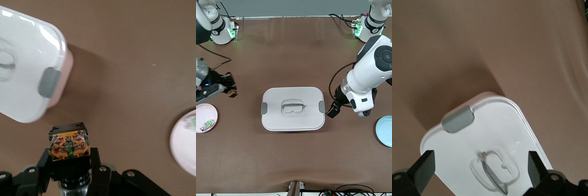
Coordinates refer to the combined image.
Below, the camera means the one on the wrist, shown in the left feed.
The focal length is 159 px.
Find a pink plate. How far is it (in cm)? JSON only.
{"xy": [190, 147], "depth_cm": 40.9}
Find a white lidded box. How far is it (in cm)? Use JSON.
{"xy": [7, 69], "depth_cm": 37.5}
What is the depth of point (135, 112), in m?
0.45
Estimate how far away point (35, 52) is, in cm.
35.2
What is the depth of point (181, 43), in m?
0.41
